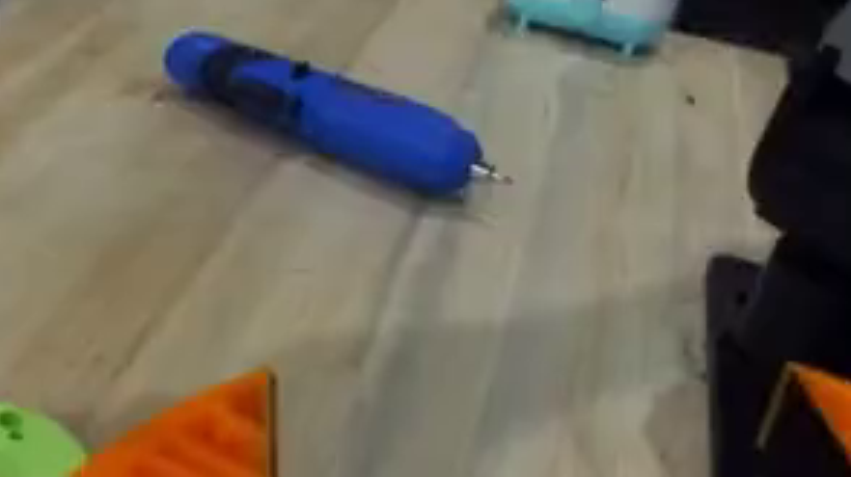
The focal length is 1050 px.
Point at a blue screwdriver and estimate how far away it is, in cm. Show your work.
Position in the image: (319, 111)
Edge pixels: (165, 47), (493, 178)
Size in pixels = √((493 − 165)² + (178 − 47)²) = 353 px
True size ≈ 21.3 cm
Depth = focal length × true size / size in pixels = 1050 × 21.3 / 353 = 63.4 cm
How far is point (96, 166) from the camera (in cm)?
57.4
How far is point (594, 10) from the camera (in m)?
0.80
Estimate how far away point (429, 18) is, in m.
0.83
